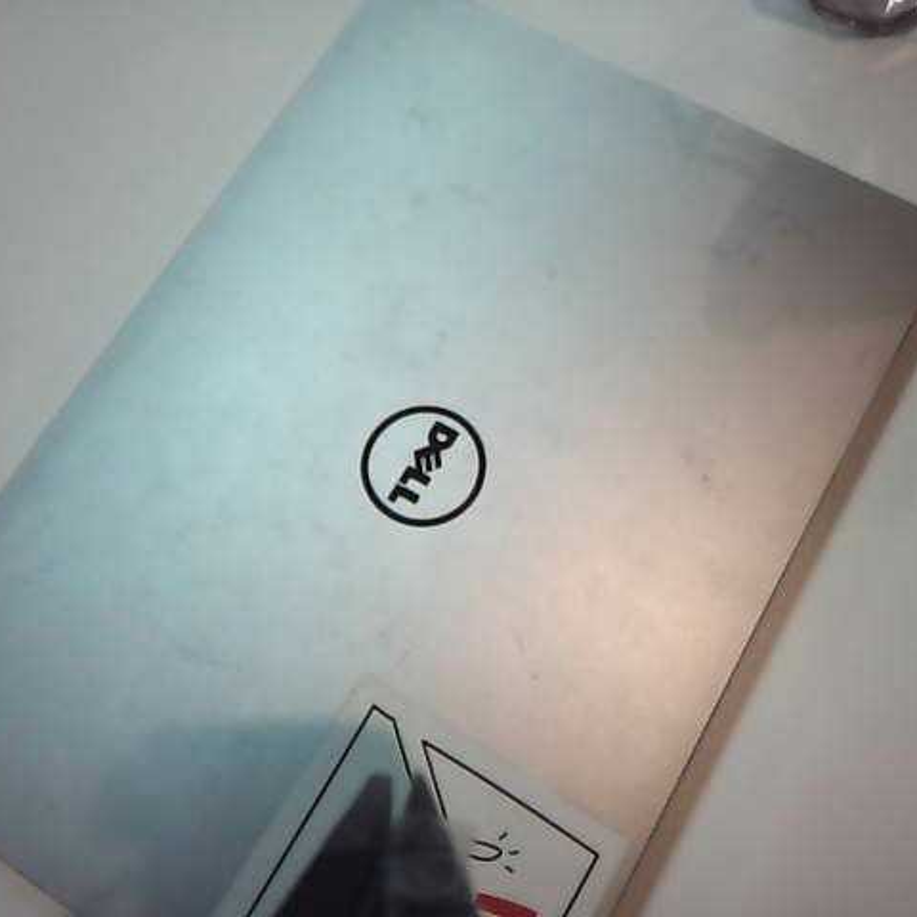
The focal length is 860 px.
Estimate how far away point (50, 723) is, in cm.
26.0
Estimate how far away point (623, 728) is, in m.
0.26
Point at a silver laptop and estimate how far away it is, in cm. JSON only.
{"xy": [472, 421], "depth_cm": 28.0}
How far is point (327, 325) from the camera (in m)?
0.29
